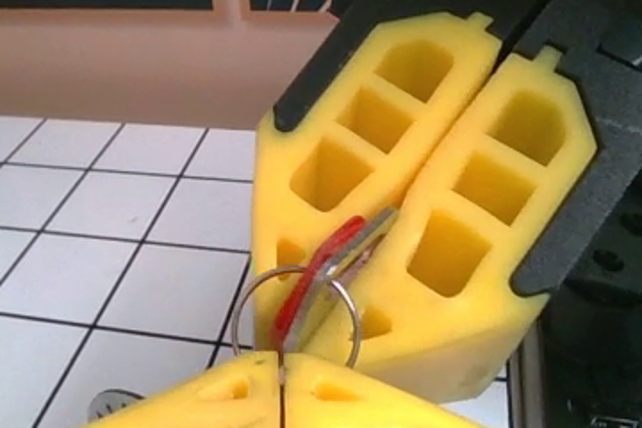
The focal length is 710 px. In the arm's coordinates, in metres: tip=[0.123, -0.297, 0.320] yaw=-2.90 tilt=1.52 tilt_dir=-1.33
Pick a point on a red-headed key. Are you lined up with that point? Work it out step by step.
Red-headed key: pixel (318, 277)
Spot straight below the gripper: below the picture
Error right in the picture ≈ 0.007 m
Error up in the picture ≈ 0.012 m
Picture right, in the arm's axes = (cos(yaw), sin(yaw)) = (cos(-2.90), sin(-2.90)) = (-0.971, -0.239)
Picture up, in the arm's axes = (-sin(yaw), cos(yaw)) = (0.239, -0.971)
Move = error right × picture right + error up × picture up = 0.007 × (-0.971, -0.239) + 0.012 × (0.239, -0.971) = (-0.004, -0.013) m
Target = tip + move = (0.123, -0.297) + (-0.004, -0.013) = (0.119, -0.310) m
Length of the move = √((-0.004)² + (-0.013)²) = 0.014 m
Lined up (within 0.02 m)? 0.014 < 0.02, so yes
